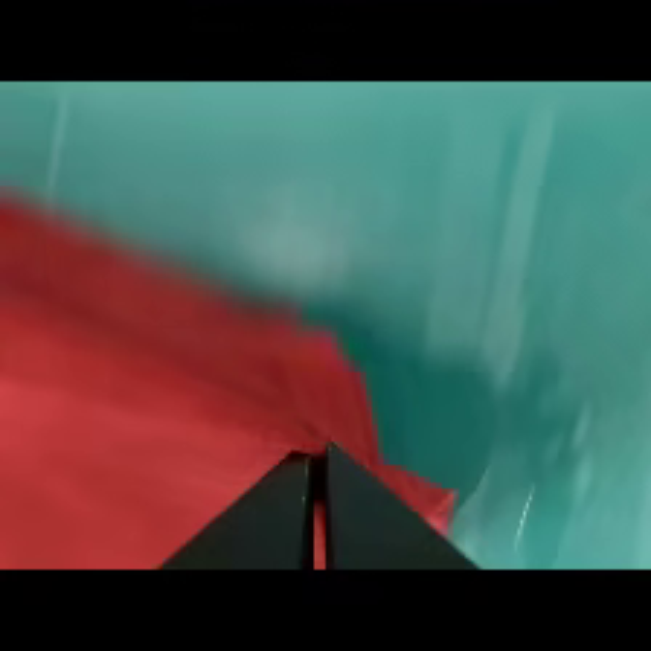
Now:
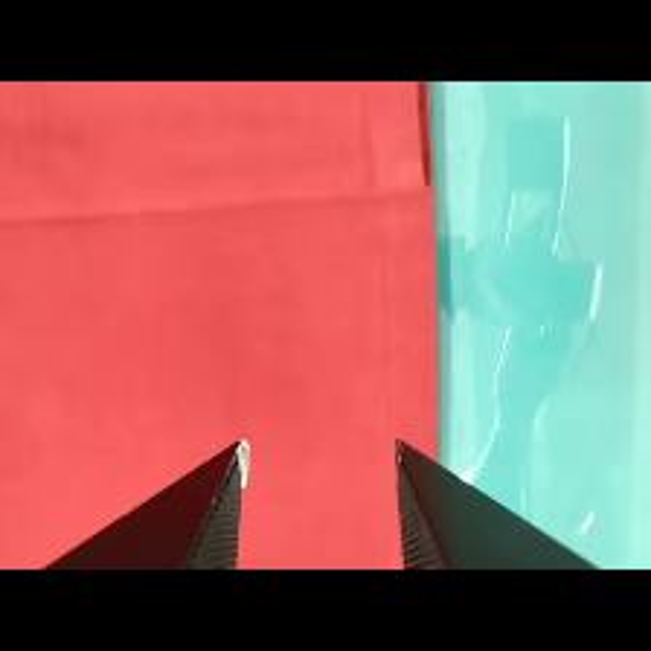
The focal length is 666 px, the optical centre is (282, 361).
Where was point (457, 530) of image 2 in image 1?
on the gripper
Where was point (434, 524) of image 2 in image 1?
on the gripper
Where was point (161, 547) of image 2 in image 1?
on the gripper
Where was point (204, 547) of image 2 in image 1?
on the gripper
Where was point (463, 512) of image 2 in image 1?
on the gripper
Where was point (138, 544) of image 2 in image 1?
on the gripper
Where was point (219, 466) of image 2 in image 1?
on the gripper
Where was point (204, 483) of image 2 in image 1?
on the gripper
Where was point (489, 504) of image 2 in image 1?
on the gripper
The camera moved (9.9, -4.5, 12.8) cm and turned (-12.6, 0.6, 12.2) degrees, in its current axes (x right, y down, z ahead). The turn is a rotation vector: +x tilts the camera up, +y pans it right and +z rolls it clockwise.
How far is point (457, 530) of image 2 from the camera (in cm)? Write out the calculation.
In image 1: it moves with the camera, so can't triangulate
Depth ≈ 11.5 cm
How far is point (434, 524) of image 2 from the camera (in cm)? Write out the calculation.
In image 1: it moves with the camera, so can't triangulate
Depth ≈ 12.6 cm
